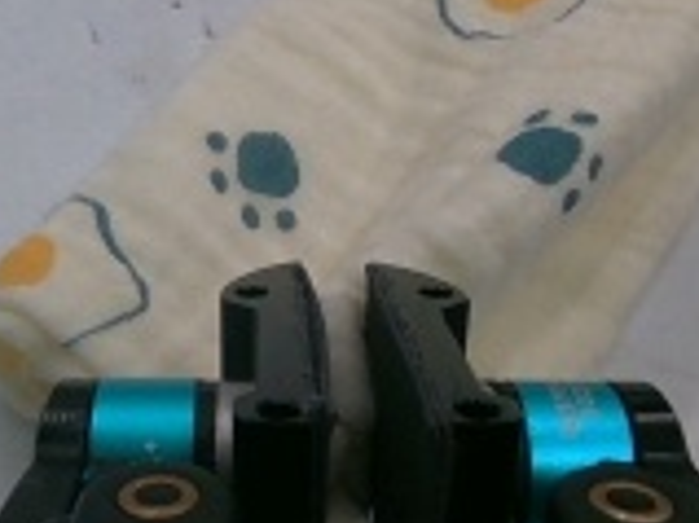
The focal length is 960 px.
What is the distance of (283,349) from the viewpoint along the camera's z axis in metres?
0.088

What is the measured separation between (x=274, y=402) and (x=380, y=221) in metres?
0.061

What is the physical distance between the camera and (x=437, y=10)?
169mm

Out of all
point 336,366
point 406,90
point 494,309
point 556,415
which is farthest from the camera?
point 406,90

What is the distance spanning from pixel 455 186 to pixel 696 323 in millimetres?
54

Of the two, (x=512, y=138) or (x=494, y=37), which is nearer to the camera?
(x=512, y=138)

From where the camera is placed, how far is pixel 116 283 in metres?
0.115

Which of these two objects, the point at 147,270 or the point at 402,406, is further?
the point at 147,270

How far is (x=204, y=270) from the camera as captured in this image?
0.402ft

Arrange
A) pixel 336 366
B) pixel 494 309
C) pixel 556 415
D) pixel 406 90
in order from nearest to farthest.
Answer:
pixel 556 415 < pixel 336 366 < pixel 494 309 < pixel 406 90

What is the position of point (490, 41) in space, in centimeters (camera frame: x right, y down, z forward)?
(2.3, -3.7, 16.7)

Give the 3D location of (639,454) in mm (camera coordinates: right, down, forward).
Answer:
(24, 16, 82)

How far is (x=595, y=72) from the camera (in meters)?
0.154

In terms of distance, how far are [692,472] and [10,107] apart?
12.2 centimetres

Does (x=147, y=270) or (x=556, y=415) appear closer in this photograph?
(x=556, y=415)

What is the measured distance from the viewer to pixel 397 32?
16.6 cm

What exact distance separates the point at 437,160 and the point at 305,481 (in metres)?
0.073

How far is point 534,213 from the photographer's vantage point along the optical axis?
0.442 ft

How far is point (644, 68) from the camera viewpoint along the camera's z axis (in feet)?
0.511

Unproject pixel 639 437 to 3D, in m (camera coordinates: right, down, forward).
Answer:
(0.024, 0.015, 0.083)

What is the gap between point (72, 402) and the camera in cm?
8.2
